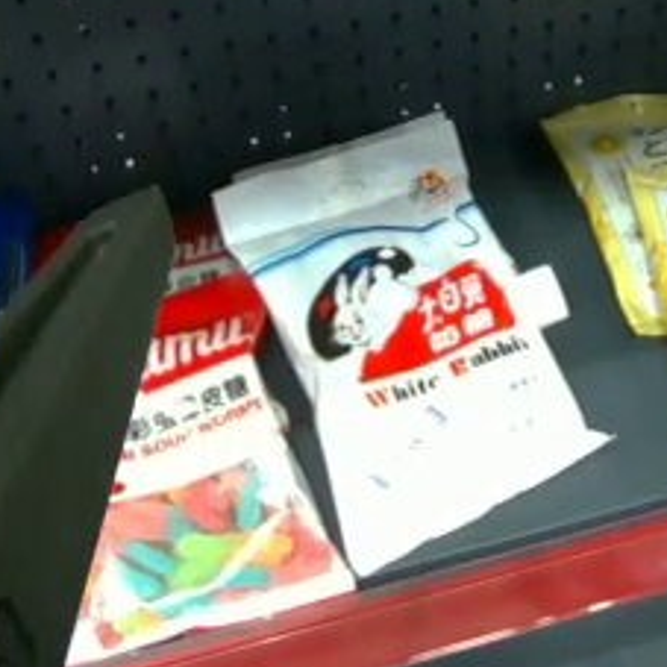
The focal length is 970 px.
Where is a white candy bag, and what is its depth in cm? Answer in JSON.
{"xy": [357, 236], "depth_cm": 51.8}
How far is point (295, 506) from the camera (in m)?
0.448
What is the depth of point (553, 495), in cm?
47.0
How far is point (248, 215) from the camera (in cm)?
51.5
